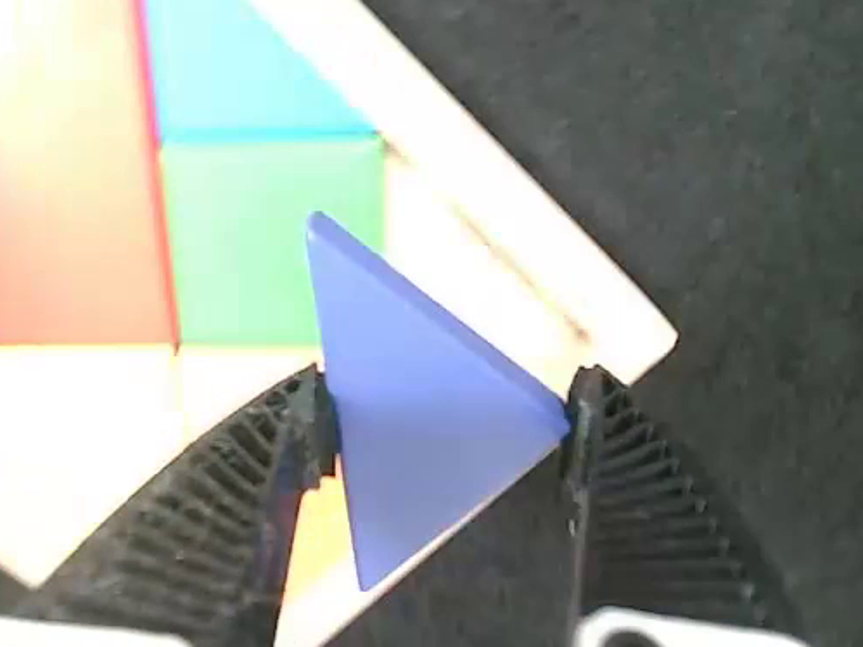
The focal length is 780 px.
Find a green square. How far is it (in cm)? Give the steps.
Position in the image: (258, 232)
Opposite edges: (272, 143), (281, 345)
Span in pixels = √((281 - 272)² + (345 - 143)²) = 202 px
True span ≈ 3.7 cm
Depth = focal length · true span / span in pixels = 780 · 3.7 / 202 = 14.3 cm
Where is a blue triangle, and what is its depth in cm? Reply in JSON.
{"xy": [414, 379], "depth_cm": 12.0}
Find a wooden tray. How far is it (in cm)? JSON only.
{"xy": [613, 327], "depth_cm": 14.3}
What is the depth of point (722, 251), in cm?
14.3
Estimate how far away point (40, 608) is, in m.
0.082
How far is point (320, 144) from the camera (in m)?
0.133
